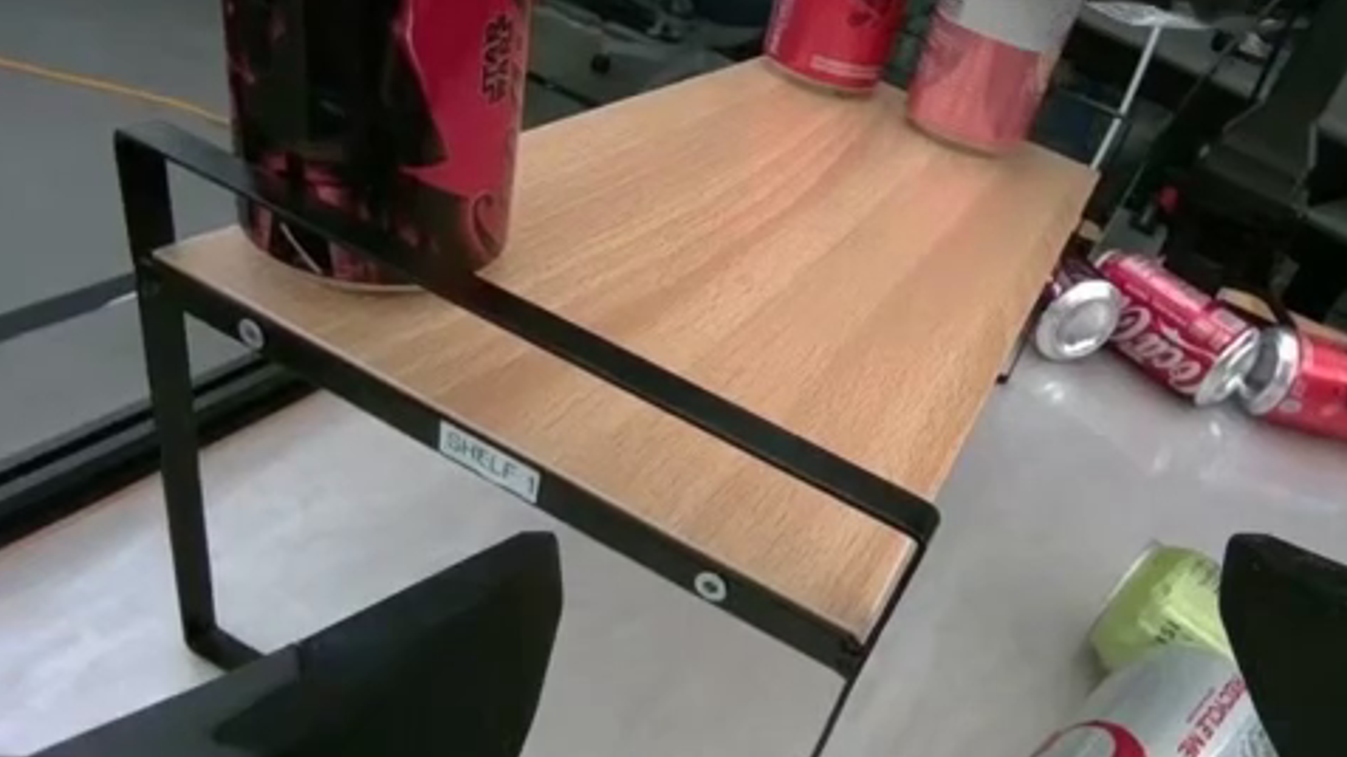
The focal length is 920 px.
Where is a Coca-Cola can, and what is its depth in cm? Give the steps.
Position in the image: (1184, 340)
Endpoints: (1140, 365), (1193, 285)
Span in pixels = √((1193 - 1140)² + (365 - 285)²) = 96 px
Physical span ≈ 6.5 cm
Depth = focal length × physical span / span in pixels = 920 × 6.5 / 96 = 62.3 cm
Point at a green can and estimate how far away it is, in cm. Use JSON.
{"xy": [1162, 611], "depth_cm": 36.9}
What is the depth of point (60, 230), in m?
1.703
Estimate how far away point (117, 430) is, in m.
0.349
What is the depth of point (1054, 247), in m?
0.398
